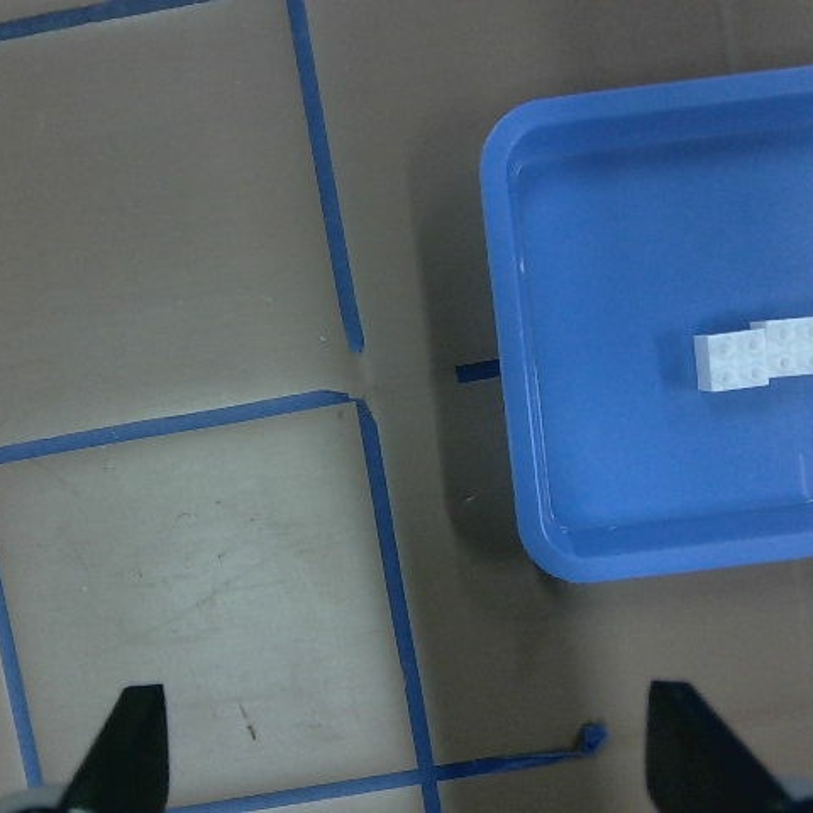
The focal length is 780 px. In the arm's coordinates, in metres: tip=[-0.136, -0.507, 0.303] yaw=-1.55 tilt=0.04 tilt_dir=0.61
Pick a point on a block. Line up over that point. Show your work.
Block: pixel (730, 359)
Where the gripper would land: (381, 465)
Offset right in the image ≈ 0.196 m
Offset up in the image ≈ 0.063 m
Image right, in the arm's axes = (cos(yaw), sin(yaw)) = (cos(-1.55), sin(-1.55)) = (0.021, -1.000)
Image up, in the arm's axes = (-sin(yaw), cos(yaw)) = (1.000, 0.021)
Move = offset right × image right + offset up × image up = 0.196 × (0.021, -1.000) + 0.063 × (1.000, 0.021) = (0.067, -0.195) m
New position = tip + move = (-0.136, -0.507) + (0.067, -0.195) = (-0.069, -0.702) m
Distance to move = √(0.067² + (-0.195)²) = 0.206 m
Already lined up (within 0.02 m)? 0.206 ≥ 0.02, so no
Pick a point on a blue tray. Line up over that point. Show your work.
Blue tray: pixel (659, 215)
Where the gripper would land: (381, 465)
Offset right in the image ≈ 0.162 m
Offset up in the image ≈ 0.146 m
Image right, in the arm's axes = (cos(yaw), sin(yaw)) = (cos(-1.55), sin(-1.55)) = (0.021, -1.000)
Image up, in the arm's axes = (-sin(yaw), cos(yaw)) = (1.000, 0.021)
Move = offset right × image right + offset up × image up = 0.162 × (0.021, -1.000) + 0.146 × (1.000, 0.021) = (0.149, -0.159) m
New position = tip + move = (-0.136, -0.507) + (0.149, -0.159) = (0.013, -0.666) m
Distance to move = √(0.149² + (-0.159)²) = 0.218 m
Already lined up (within 0.02 m)? 0.218 ≥ 0.02, so no
